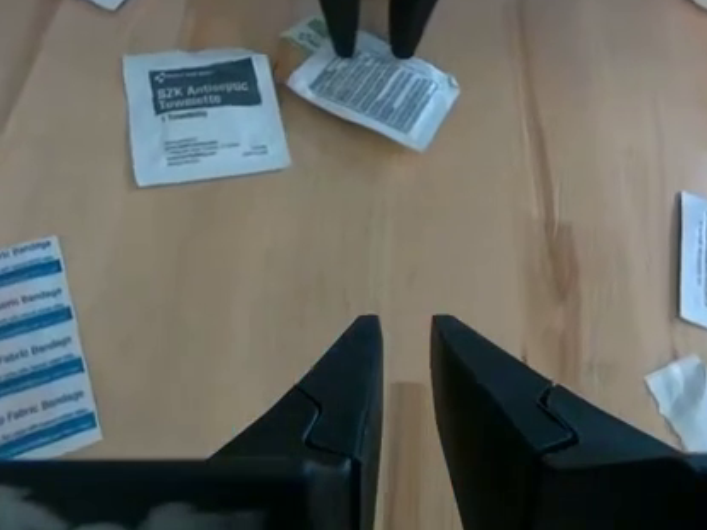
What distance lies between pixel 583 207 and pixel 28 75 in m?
0.202

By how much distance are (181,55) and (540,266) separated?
5.88 inches

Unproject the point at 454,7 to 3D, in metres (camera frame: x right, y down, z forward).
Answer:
(0.044, -0.112, 0.238)

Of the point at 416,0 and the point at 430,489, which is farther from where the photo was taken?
the point at 416,0

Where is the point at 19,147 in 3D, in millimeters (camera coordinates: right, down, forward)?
(-106, -37, 177)

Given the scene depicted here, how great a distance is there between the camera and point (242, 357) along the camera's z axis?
0.161 meters

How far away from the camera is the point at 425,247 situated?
18.6 centimetres

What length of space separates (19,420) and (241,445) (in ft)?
0.372

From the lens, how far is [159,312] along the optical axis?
16.3 centimetres

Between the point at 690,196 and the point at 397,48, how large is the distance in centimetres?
13.0

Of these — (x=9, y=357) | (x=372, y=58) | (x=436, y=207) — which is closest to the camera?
(x=9, y=357)

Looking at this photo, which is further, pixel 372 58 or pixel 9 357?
pixel 372 58

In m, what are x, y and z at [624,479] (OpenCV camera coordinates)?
(0.021, 0.017, 0.043)

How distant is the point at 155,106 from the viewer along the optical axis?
19.0 cm

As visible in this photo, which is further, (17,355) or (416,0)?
(416,0)

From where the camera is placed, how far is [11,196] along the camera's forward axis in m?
0.170

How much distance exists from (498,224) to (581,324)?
44mm

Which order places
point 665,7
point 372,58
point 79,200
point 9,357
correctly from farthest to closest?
point 665,7
point 372,58
point 79,200
point 9,357

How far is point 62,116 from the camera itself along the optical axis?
0.184 m

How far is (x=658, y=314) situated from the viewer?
0.191 metres

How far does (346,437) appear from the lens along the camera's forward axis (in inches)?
2.46

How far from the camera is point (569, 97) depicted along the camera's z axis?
0.746ft

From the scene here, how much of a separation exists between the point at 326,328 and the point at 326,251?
2.6 cm
